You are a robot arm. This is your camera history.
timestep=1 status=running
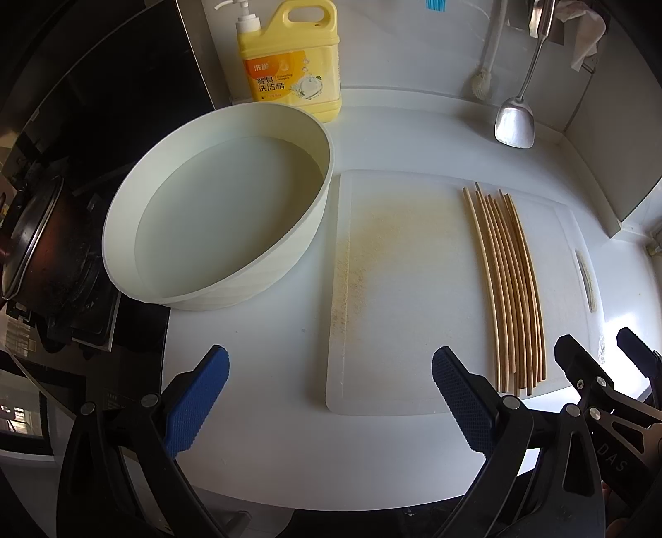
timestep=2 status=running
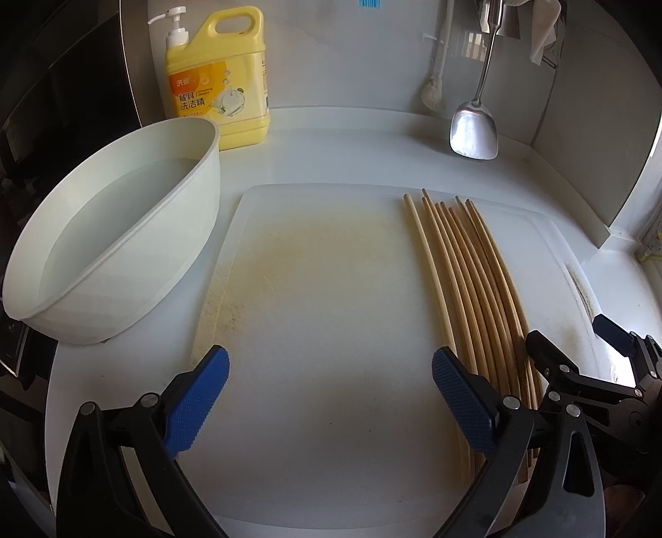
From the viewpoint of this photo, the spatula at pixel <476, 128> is 30 cm away.
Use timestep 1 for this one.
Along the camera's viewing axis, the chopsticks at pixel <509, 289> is 22 cm out.
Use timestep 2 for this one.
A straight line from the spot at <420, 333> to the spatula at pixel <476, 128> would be 35 cm long.
